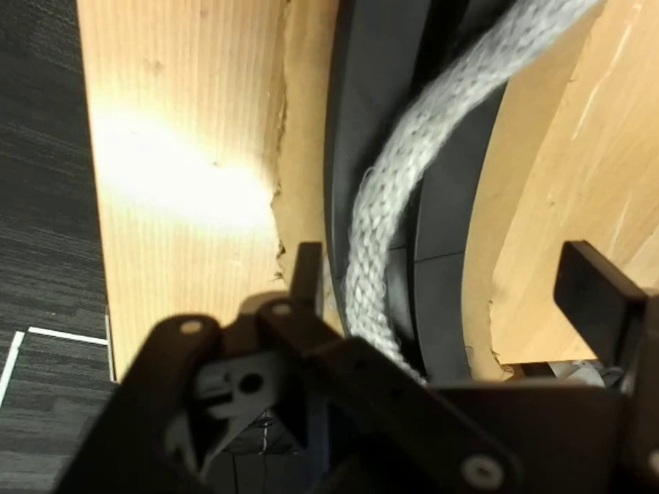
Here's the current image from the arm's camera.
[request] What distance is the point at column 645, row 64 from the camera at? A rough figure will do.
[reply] 28 centimeters
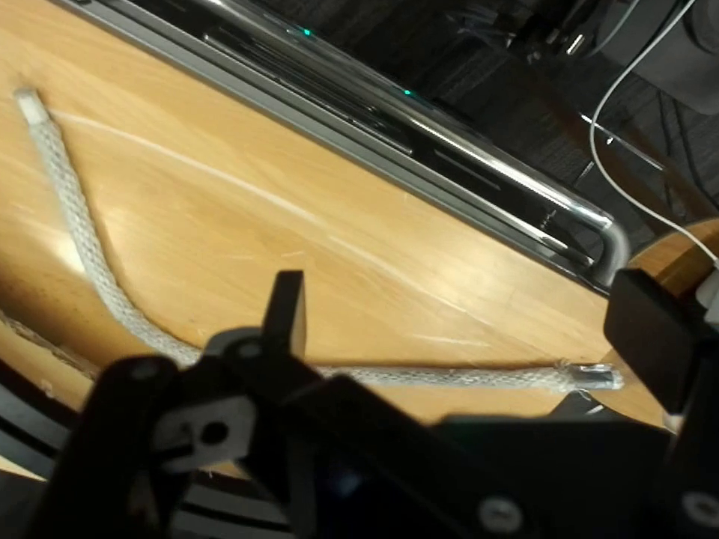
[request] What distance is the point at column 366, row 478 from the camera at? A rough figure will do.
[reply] 8 centimeters
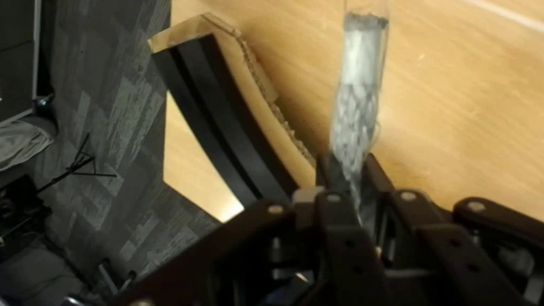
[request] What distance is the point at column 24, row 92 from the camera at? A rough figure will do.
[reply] 222 centimeters
